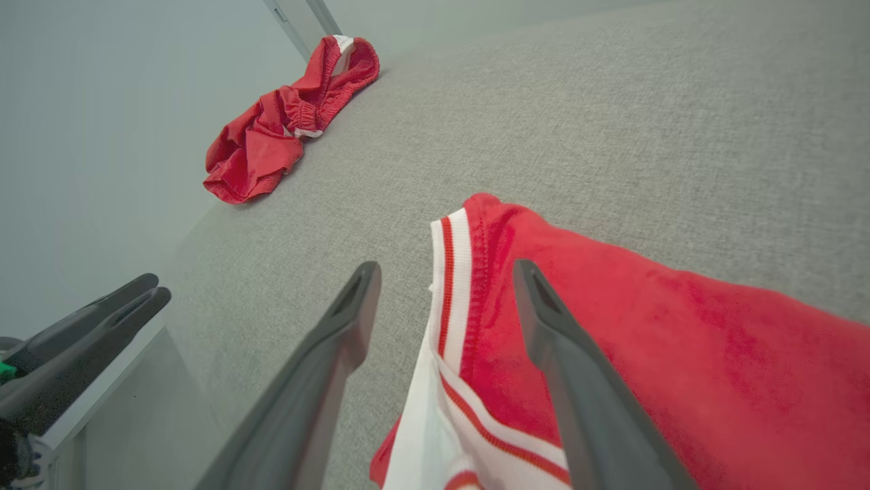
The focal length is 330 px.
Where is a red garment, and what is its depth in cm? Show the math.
Position in the image: (255, 150)
Edge pixels: (215, 194), (359, 38)
Apparent span = sqrt((359 - 215)^2 + (194 - 38)^2) = 212 px
Physical span: about 25.5 cm
Depth = focal length * physical span / apparent span = 330 * 25.5 / 212 = 39.7 cm
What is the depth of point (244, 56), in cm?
76.2
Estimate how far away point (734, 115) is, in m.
0.158
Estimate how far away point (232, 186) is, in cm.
36.9
